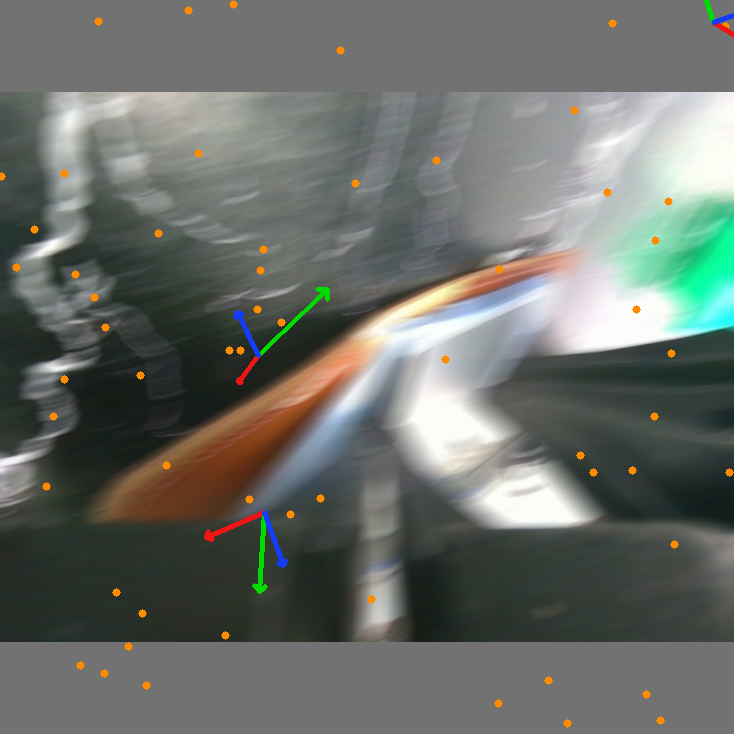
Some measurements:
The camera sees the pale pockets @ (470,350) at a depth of 152mm.
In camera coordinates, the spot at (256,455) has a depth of 105mm.
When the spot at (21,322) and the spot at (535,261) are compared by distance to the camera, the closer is the spot at (21,322).
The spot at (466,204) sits 112mm from the camera.
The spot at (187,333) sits 82mm from the camera.
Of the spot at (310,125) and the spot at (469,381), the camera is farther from the spot at (469,381).
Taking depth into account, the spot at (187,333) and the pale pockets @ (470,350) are 93mm apart.
